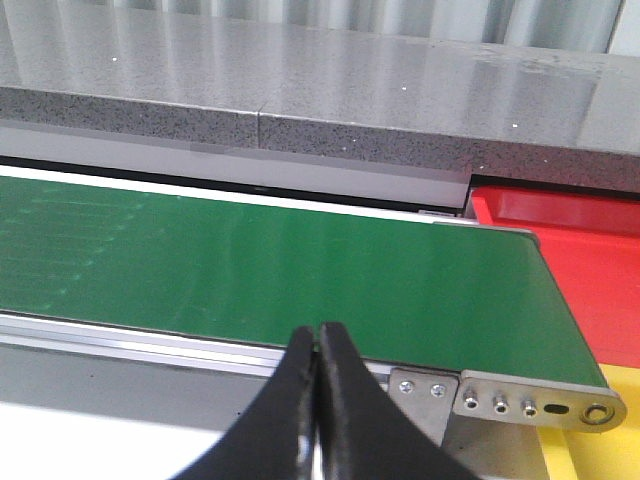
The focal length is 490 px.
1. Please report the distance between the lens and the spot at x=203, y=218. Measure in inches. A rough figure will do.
It's about 14 inches away.
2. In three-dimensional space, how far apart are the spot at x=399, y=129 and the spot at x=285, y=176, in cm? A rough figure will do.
Straight line: 14 centimetres.
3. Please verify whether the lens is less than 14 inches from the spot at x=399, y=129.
no
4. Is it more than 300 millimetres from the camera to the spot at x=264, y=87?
yes
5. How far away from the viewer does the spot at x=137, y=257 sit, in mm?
The depth is 316 millimetres.
